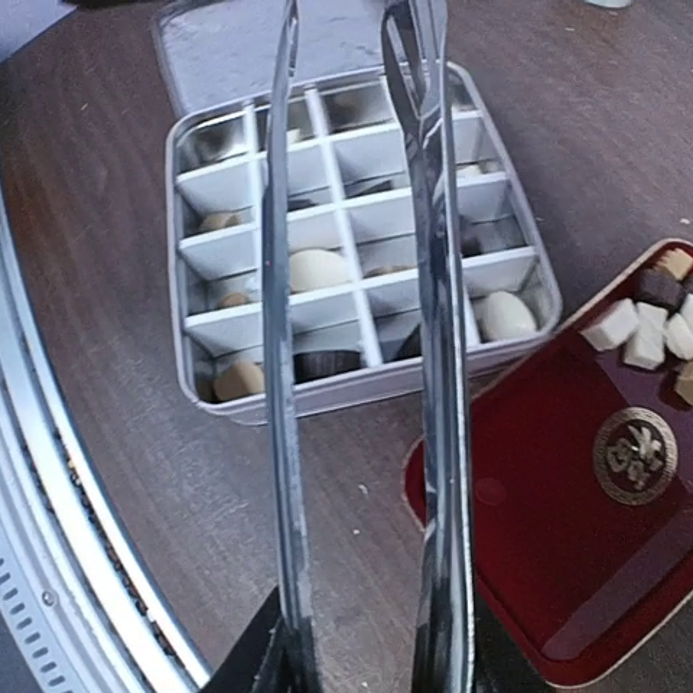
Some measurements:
I need to point straight at the white divided box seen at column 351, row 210. How much left/right, how much up/down? Measure in mm. Digits only. Positive means right and up.
Answer: -10, 51
What is the separation between the fingertips and the red tray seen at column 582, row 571? Measure in mm. Digits only.
Answer: 192
Does the TCP fall short of the white divided box after 300 mm along its heading? Reply YES or NO.
Answer: NO
